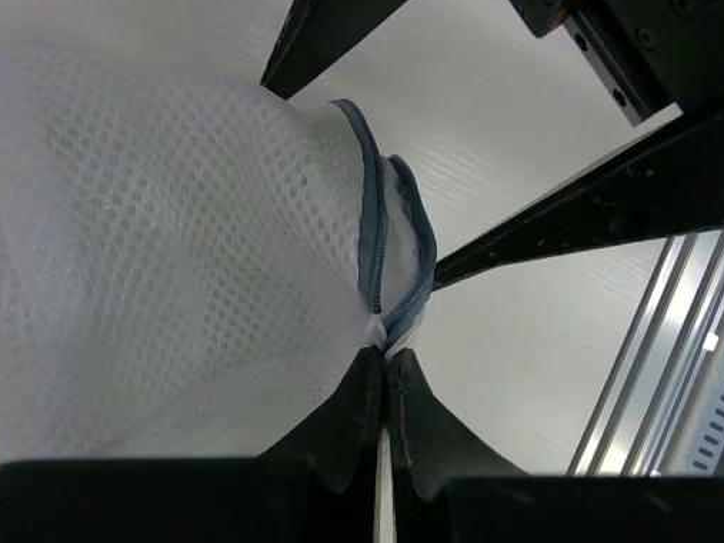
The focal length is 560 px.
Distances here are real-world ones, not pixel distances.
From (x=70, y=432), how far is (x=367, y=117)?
0.207 metres

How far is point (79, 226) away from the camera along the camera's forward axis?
0.546ft

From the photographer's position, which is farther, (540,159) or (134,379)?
(540,159)

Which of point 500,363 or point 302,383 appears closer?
point 302,383

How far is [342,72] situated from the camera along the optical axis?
0.298 meters

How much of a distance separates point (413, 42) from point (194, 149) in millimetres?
185

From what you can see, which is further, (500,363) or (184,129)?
(500,363)

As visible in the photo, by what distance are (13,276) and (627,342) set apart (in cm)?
36.0

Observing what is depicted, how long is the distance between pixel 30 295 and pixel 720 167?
0.182 metres

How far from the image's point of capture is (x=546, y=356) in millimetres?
357

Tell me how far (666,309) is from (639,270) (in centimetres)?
4.0

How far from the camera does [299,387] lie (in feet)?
0.592

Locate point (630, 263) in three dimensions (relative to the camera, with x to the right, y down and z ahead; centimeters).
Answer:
(18.4, -0.5, 37.4)

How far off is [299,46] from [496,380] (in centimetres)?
24.7

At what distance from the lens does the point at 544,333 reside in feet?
1.166

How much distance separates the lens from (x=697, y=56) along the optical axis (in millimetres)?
108

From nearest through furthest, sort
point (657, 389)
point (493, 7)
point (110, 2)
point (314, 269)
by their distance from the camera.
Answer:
point (314, 269) → point (110, 2) → point (493, 7) → point (657, 389)

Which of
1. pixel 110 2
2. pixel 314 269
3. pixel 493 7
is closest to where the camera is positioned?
pixel 314 269

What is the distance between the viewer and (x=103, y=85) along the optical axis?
0.166 meters

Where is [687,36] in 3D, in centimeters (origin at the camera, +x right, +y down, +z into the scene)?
(6.4, -4.6, 10.8)

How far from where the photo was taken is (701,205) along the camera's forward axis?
104mm

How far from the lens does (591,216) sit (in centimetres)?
12.4

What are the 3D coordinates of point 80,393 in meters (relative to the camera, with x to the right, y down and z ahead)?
(-0.089, 0.039, 0.178)
